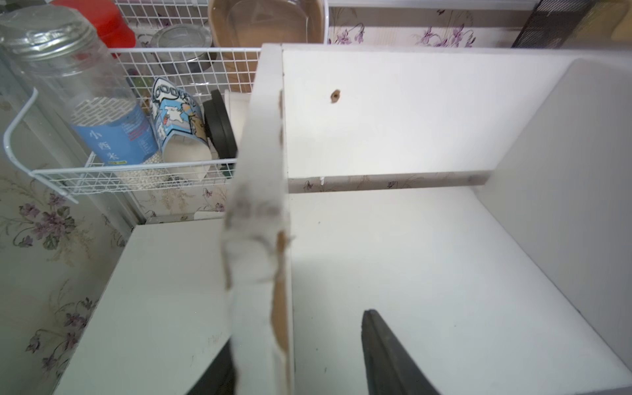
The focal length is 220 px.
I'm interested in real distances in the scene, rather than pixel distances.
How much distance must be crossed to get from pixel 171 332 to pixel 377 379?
389 millimetres

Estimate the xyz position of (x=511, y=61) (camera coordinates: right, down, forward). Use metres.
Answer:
(0.118, -0.074, 0.131)

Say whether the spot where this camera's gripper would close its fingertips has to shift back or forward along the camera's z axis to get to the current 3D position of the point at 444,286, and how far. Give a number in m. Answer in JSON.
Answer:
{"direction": "forward", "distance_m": 0.070}

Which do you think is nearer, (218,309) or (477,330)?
(477,330)

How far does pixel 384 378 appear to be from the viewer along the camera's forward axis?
0.07 m

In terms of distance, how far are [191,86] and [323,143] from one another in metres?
0.18

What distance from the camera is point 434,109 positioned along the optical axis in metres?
0.14

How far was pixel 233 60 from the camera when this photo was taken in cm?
24.5

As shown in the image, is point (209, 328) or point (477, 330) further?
point (209, 328)

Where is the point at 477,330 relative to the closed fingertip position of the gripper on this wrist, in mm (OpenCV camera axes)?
(111, 35, 54)

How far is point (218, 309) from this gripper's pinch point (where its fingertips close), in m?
0.34

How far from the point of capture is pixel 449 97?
0.461ft

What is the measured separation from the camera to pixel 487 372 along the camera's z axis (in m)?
0.14

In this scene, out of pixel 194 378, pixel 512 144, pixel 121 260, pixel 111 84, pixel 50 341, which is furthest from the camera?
pixel 121 260

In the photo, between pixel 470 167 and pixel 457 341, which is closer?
pixel 457 341

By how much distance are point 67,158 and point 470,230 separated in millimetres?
583

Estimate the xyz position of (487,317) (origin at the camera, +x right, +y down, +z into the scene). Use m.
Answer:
(0.120, 0.079, 0.151)

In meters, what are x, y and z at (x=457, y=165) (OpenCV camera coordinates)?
(0.113, -0.022, 0.172)

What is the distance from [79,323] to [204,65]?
46.4 centimetres

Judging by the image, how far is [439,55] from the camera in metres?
0.12

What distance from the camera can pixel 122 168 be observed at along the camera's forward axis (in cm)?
23.0

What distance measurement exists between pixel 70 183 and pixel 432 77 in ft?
1.23

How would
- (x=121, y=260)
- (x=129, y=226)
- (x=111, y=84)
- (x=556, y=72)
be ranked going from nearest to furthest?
(x=556, y=72), (x=111, y=84), (x=121, y=260), (x=129, y=226)

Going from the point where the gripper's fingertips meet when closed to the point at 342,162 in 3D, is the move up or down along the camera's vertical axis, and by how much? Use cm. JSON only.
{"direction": "up", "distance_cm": 7.8}

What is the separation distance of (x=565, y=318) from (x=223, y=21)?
1.189 ft

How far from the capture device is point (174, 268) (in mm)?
418

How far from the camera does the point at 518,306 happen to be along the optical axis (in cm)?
15.2
